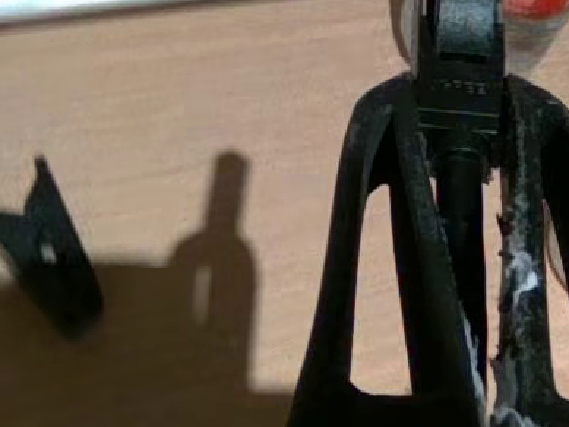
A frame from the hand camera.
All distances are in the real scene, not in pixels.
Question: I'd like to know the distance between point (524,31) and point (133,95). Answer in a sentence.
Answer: In the real scene, point (524,31) and point (133,95) are separated by 16.1 centimeters, point to point.

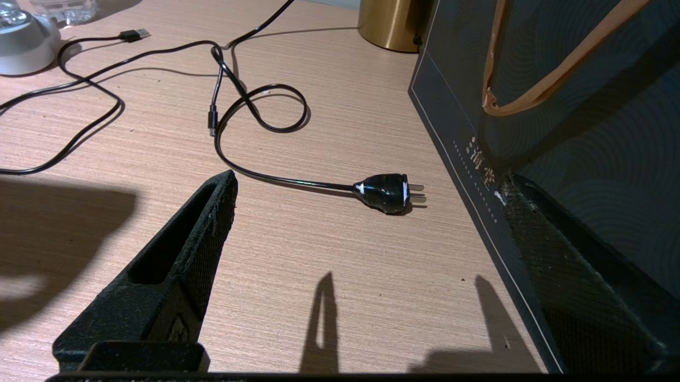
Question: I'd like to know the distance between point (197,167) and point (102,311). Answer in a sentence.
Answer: In the real scene, point (197,167) and point (102,311) are separated by 24.6 centimeters, point to point.

